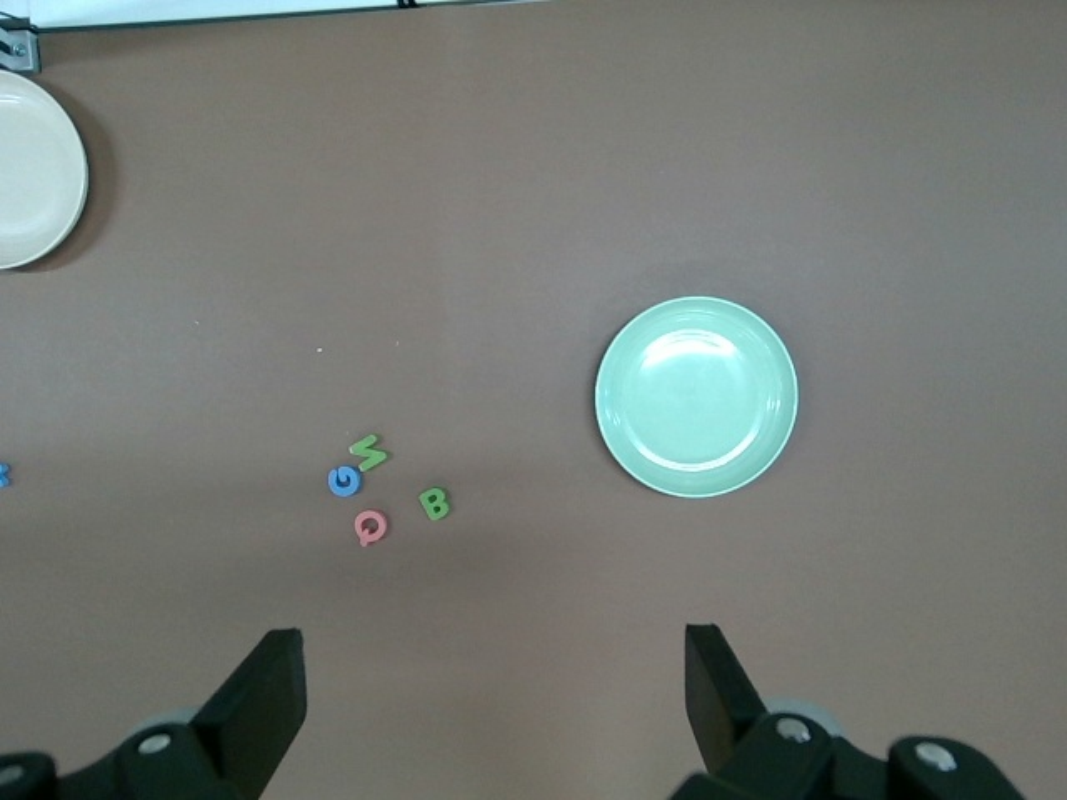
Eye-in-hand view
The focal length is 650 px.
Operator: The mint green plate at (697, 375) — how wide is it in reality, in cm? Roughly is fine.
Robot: ~20cm
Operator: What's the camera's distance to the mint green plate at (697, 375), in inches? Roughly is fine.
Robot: ~26in
